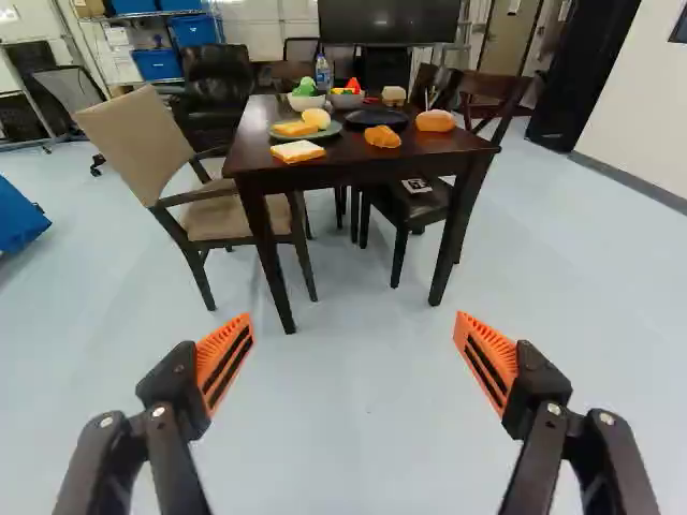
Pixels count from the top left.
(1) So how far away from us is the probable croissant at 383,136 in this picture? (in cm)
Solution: 75.4 centimeters
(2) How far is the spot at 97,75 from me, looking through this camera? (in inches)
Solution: 122.6 inches
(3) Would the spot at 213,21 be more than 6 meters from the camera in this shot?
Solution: No
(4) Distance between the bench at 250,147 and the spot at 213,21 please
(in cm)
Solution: 345.3 centimeters
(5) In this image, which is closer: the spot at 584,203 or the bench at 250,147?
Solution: The bench at 250,147
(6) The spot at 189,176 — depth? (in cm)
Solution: 240.7 centimeters
